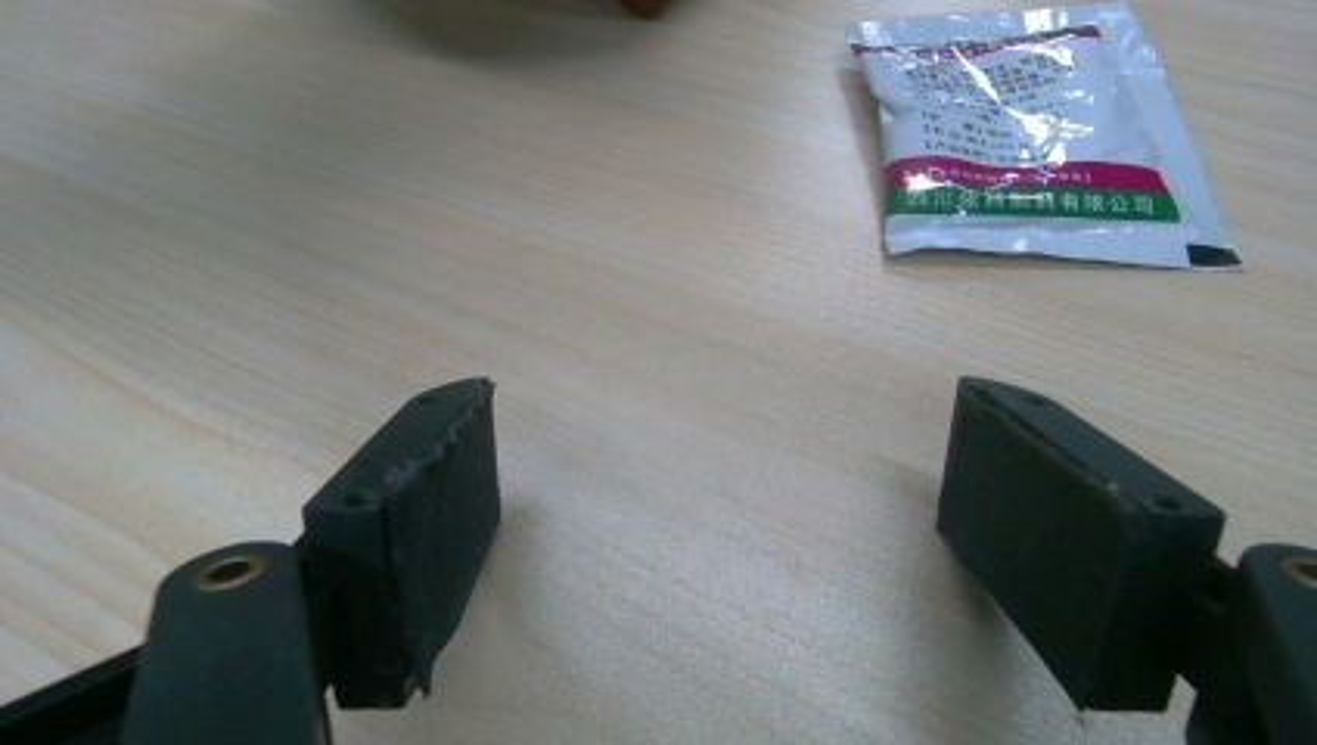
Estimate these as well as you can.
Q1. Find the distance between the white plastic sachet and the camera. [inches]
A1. 5.8 inches or so.

